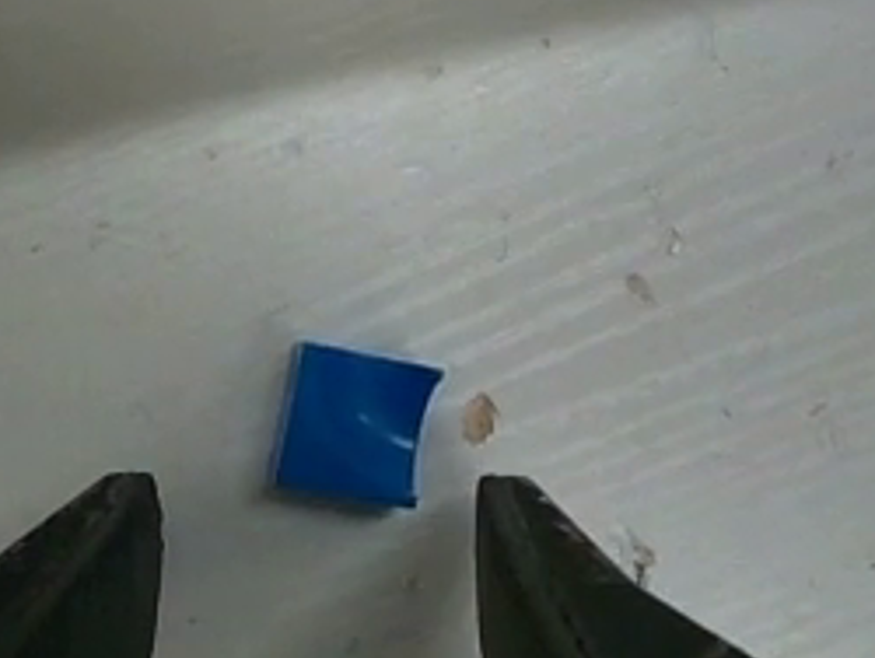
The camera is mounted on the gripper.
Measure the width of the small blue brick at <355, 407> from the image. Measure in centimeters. Around 1.5 centimeters.
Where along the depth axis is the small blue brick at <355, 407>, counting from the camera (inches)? Around 5.9 inches.
